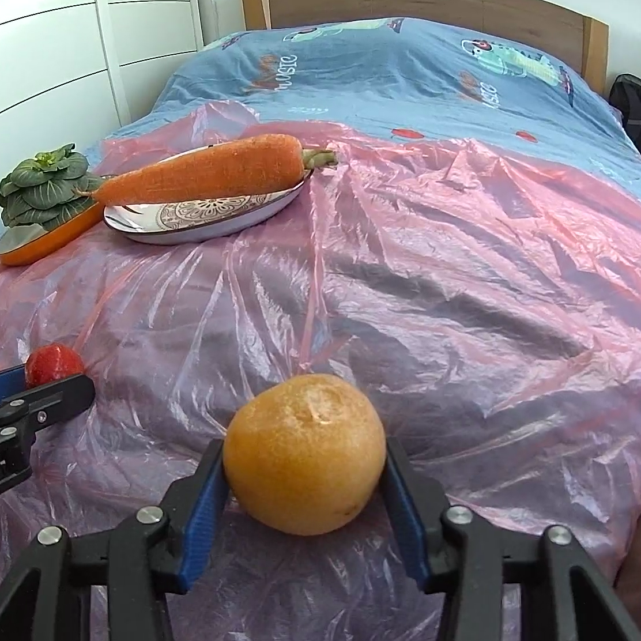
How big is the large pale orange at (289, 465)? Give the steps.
Actual size: about 4.7 cm
Endpoints: (234, 493), (380, 420)
Size in pixels = sqrt((380 - 234)^2 + (493 - 420)^2) = 163 px
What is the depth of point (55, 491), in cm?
11.7
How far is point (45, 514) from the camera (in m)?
0.110
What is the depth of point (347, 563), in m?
0.098
